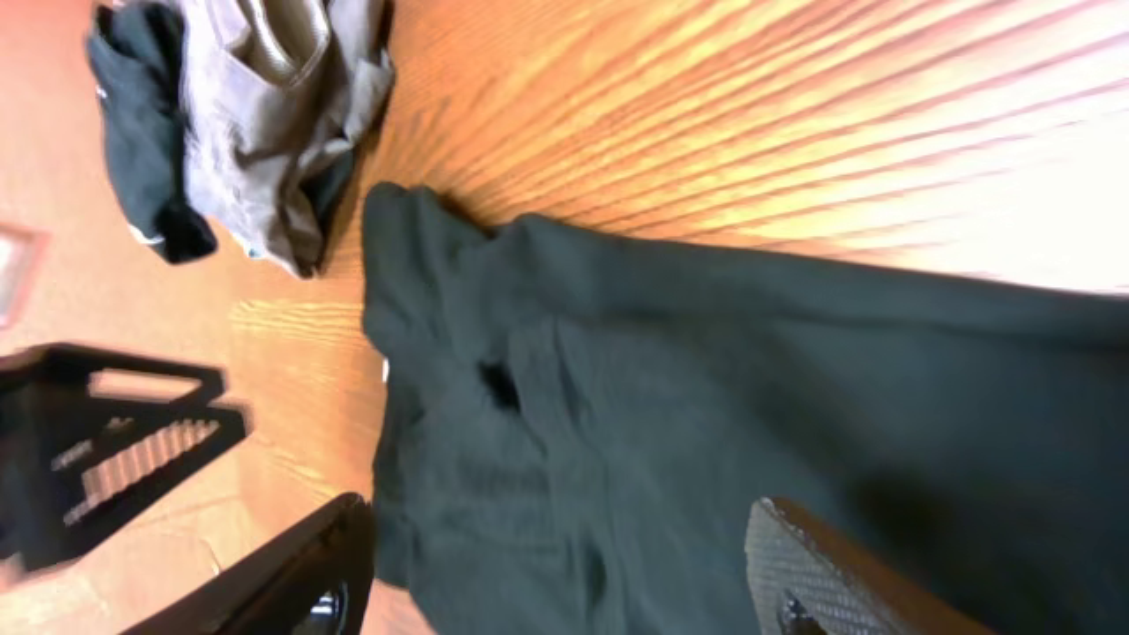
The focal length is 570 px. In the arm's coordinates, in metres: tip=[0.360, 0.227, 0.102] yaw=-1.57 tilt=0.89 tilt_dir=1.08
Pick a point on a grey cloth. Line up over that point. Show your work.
Grey cloth: pixel (288, 69)
Going straight down, the gripper lands at: (832, 422)
Error right in the picture ≈ -0.315 m
Error up in the picture ≈ 0.172 m
Picture right, in the arm's axes = (cos(yaw), sin(yaw)) = (cos(-1.57), sin(-1.57)) = (0.001, -1.000)
Picture up, in the arm's axes = (-sin(yaw), cos(yaw)) = (1.000, 0.001)
Move = error right × picture right + error up × picture up = -0.315 × (0.001, -1.000) + 0.172 × (1.000, 0.001) = (0.172, 0.315) m
Goal = tip + move = (0.360, 0.227) + (0.172, 0.315) = (0.532, 0.542) m
Length of the move = √(0.172² + 0.315²) = 0.359 m
Lined up before moving (within 0.02 m)? 0.359 ≥ 0.02, so no
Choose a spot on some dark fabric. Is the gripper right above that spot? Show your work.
Dark fabric: pixel (641, 381)
Going straight down, the gripper lands at: (832, 422)
Error right in the picture ≈ -0.061 m
Error up in the picture ≈ 0.006 m
Picture right, in the arm's axes = (cos(yaw), sin(yaw)) = (cos(-1.57), sin(-1.57)) = (0.001, -1.000)
Picture up, in the arm's axes = (-sin(yaw), cos(yaw)) = (1.000, 0.001)
Move = error right × picture right + error up × picture up = -0.061 × (0.001, -1.000) + 0.006 × (1.000, 0.001) = (0.006, 0.061) m
Goal = tip + move = (0.360, 0.227) + (0.006, 0.061) = (0.366, 0.288) m
Length of the move = √(0.006² + 0.061²) = 0.061 m
Lined up (within 0.02 m)? 0.061 ≥ 0.02, so no
